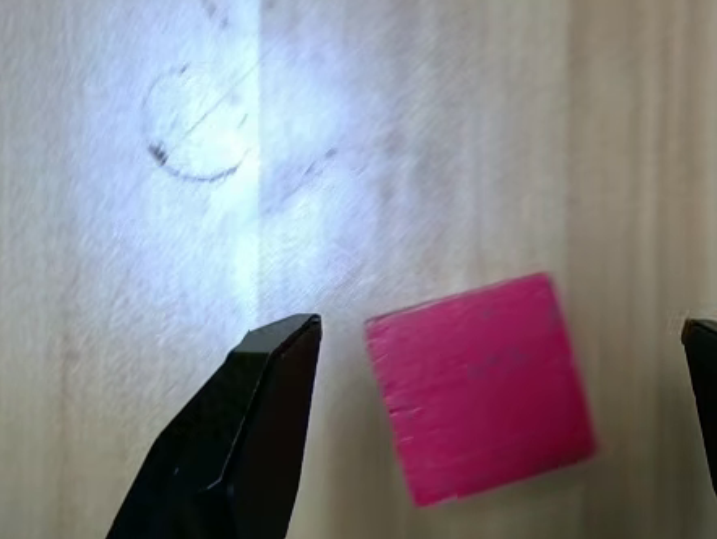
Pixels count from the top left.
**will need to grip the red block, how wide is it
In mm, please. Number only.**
49

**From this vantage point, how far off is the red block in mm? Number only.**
164

